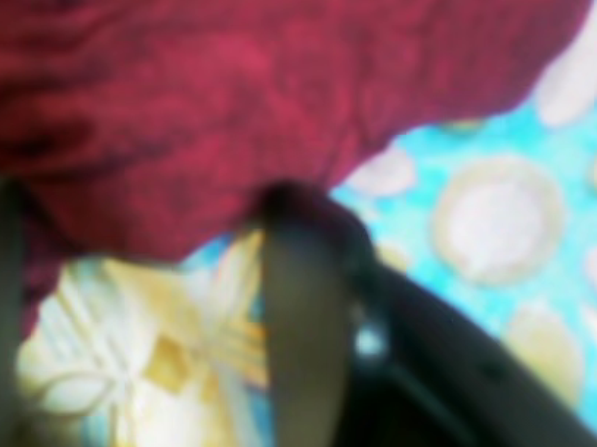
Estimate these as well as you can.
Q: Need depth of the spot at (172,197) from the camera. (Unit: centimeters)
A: 10.3
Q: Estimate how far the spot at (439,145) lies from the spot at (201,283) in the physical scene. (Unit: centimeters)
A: 3.7
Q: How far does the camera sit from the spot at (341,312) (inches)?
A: 3.3
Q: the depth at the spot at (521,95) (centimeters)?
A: 11.3
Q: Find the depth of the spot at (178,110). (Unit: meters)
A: 0.103
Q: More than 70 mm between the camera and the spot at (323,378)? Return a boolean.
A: true
